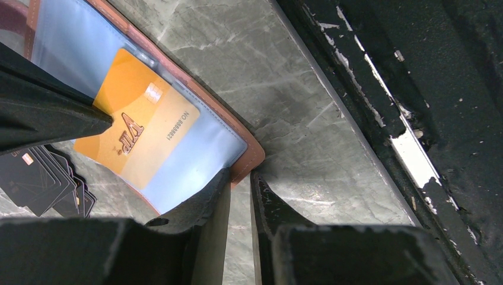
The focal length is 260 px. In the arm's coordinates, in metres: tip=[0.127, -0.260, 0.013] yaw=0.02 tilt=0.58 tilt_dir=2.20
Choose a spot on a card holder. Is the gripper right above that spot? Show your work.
Card holder: pixel (79, 31)
Spot straight below the gripper: (240, 173)
Gap right in the image ≈ -0.099 m
Gap up in the image ≈ 0.076 m
Image right, in the arm's axes = (cos(yaw), sin(yaw)) = (cos(0.02), sin(0.02)) = (1.000, 0.020)
Image up, in the arm's axes = (-sin(yaw), cos(yaw)) = (-0.020, 1.000)
Move = gap right * image right + gap up * image up = -0.099 * (1.000, 0.020) + 0.076 * (-0.020, 1.000) = (-0.101, 0.074) m
Goal = tip + move = (0.127, -0.260) + (-0.101, 0.074) = (0.026, -0.186) m
Length of the move = sqrt((-0.101)^2 + 0.074^2) = 0.125 m
Lined up (within 0.02 m)? 0.125 >= 0.02, so no
